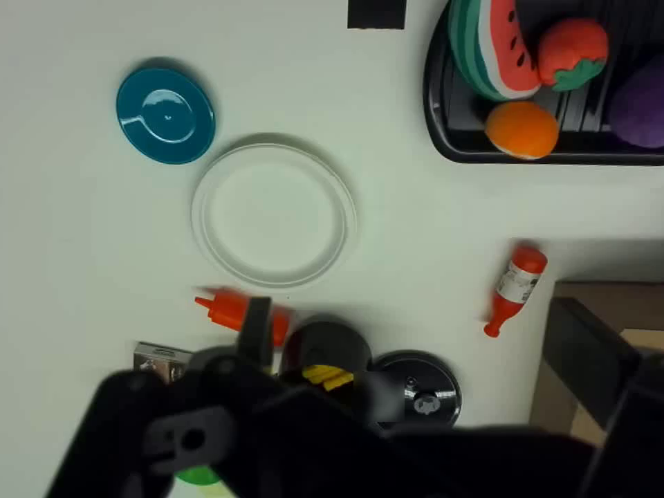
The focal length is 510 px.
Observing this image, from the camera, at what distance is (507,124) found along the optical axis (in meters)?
0.435

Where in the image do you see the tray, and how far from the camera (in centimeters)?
[590,153], 47.1 centimeters

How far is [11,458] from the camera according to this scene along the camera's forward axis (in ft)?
2.618

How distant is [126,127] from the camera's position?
50.3cm

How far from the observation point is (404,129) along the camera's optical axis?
49.8 cm

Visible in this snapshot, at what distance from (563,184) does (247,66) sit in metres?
0.331

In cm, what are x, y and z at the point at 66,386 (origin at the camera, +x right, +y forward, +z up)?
(-37.9, 70.7, -19.6)

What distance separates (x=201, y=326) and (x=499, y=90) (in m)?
0.434

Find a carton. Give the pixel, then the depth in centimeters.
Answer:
(660,305), 51.4 centimeters

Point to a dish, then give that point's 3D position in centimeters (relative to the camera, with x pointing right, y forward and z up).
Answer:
[166, 114], at (-16.4, 49.6, 13.4)

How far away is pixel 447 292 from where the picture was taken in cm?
58.7

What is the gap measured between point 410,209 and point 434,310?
0.134 m

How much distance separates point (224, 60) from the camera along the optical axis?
1.558 feet

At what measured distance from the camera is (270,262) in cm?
57.8

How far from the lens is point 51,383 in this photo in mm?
707

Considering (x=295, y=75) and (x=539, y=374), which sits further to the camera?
(x=539, y=374)

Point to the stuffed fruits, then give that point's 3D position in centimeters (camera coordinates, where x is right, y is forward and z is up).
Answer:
[573, 50], at (18.9, 40.8, 15.6)

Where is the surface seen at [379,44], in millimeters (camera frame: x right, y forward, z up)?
(42, 462, 185)

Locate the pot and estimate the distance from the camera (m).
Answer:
[326,344], 0.570 m

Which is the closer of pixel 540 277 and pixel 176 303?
pixel 540 277

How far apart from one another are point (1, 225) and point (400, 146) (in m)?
0.467

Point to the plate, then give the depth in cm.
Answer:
(274,214), 54.9 cm
